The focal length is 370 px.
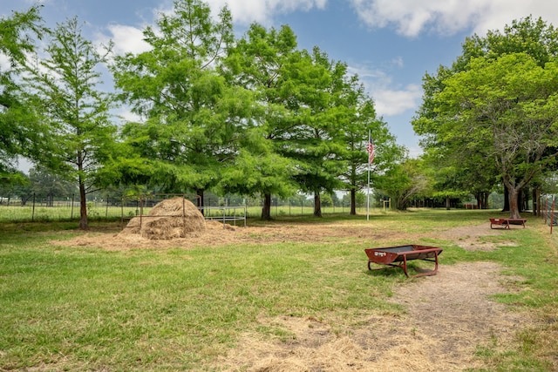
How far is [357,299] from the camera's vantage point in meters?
5.67

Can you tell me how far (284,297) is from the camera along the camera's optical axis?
567 cm

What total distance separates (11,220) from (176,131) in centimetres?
1103

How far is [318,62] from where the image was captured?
30.1 m

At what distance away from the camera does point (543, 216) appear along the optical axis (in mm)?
22344

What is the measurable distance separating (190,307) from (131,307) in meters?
0.84

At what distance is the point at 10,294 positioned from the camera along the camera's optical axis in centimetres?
576

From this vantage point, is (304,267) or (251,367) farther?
(304,267)

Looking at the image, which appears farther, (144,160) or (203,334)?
(144,160)

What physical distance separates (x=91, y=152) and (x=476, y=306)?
16.3m

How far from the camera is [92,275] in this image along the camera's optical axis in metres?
7.21

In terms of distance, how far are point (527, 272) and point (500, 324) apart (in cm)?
377

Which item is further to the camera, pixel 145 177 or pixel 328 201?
pixel 328 201

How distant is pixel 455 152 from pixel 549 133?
5.01 m

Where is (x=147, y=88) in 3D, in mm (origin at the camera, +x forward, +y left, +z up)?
(19156, 6833, 5085)

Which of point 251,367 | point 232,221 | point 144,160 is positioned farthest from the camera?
point 232,221

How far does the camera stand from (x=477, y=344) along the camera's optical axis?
3.99 metres

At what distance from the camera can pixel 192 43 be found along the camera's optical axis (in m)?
21.8

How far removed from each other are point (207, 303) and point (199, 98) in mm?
16619

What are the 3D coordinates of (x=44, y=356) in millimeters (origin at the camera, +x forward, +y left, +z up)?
(3617, 2311, -1680)

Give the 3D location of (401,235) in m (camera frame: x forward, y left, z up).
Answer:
(14.46, -4.82, -1.95)

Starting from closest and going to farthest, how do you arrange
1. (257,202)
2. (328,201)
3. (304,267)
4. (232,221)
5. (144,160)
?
(304,267)
(144,160)
(232,221)
(257,202)
(328,201)

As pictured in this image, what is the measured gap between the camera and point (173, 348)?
3.79 metres
